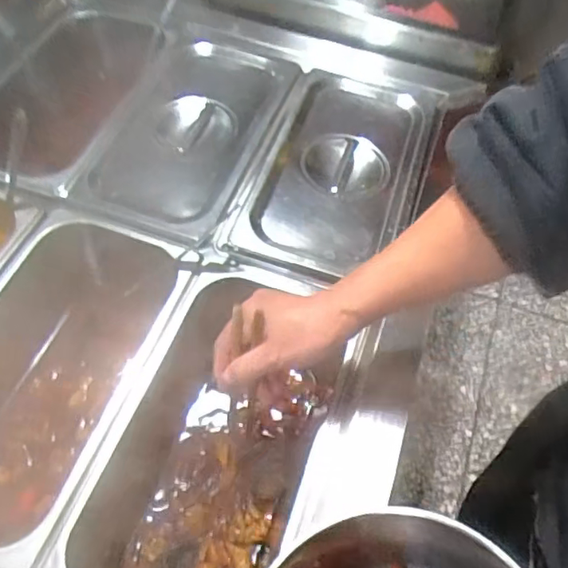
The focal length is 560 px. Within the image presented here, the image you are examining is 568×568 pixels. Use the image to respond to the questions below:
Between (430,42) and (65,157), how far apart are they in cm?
59.9

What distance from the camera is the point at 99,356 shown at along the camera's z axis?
0.617m

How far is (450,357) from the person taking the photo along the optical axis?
1.371 meters

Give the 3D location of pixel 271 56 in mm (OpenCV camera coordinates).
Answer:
(-17, -316, 771)

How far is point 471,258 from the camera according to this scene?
0.383m

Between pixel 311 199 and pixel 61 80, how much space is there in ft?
1.554

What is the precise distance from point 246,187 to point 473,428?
0.975 metres

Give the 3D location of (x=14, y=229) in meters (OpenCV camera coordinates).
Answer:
(-0.287, -0.058, 0.592)

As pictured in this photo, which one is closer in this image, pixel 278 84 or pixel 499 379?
pixel 278 84

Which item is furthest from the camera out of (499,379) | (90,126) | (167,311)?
(499,379)

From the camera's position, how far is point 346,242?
58.7 centimetres

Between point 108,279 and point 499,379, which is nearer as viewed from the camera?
point 108,279

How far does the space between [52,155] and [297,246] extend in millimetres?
553

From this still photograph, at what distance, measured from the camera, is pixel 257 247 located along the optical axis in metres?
0.567

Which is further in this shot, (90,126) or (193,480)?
(90,126)

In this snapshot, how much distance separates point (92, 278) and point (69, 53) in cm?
38.7

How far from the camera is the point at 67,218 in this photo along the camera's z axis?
0.588 meters

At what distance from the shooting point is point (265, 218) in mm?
586

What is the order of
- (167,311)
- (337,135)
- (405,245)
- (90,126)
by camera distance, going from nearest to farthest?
(405,245) → (167,311) → (337,135) → (90,126)

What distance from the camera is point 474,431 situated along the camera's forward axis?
4.310 ft

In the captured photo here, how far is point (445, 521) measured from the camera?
1.140ft

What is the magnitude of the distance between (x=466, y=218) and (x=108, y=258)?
1.252 ft

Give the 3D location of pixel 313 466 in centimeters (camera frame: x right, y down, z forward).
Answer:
(2.5, 15.5, 47.2)
